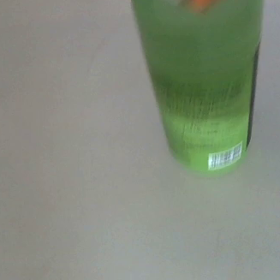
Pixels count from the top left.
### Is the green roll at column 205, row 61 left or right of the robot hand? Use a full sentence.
The green roll at column 205, row 61 is positioned to the gripper's right.

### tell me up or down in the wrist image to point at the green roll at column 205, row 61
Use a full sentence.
The gripper, to aim squarely at the green roll at column 205, row 61, must move in the image up.

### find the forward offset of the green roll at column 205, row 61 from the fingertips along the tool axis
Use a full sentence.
The approach depth from the fingertips to the green roll at column 205, row 61 is about 2.0 inches.

